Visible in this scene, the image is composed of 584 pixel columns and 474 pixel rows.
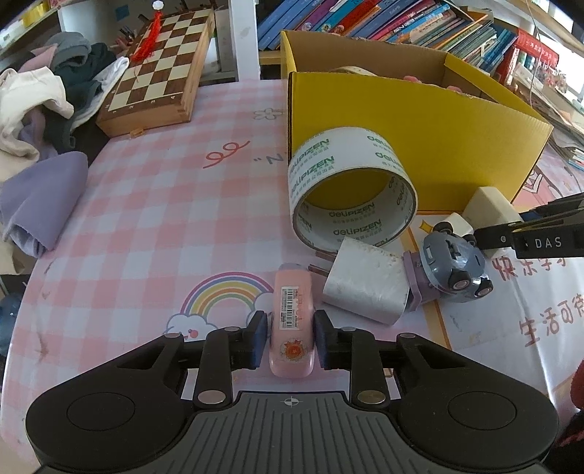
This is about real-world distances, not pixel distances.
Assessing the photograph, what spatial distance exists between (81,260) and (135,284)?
0.250ft

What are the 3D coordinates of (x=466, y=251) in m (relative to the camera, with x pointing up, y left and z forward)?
(0.000, -0.108, 0.145)

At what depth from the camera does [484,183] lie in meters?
0.197

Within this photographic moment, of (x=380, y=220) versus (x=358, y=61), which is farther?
(x=358, y=61)

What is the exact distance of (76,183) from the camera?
0.722ft

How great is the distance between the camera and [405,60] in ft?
0.905

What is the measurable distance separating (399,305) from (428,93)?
0.437ft

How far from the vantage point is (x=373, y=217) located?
0.667ft

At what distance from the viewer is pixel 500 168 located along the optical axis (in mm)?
181

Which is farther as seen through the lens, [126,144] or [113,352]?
[126,144]

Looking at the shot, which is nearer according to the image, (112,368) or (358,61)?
(112,368)

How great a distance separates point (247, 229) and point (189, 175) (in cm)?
10.2

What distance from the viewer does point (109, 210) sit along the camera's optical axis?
231 millimetres

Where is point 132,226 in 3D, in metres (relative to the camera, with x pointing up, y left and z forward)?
(0.023, 0.146, 0.217)

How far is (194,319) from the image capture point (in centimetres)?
16.9

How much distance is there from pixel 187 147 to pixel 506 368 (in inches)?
15.05

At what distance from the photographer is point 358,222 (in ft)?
0.684

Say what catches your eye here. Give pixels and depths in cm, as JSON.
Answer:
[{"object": "overturned grey toy car", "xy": [453, 268], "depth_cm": 13.5}, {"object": "slim pink tube", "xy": [292, 321], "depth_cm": 14.1}, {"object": "white plug adapter", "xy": [367, 288], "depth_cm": 15.4}]
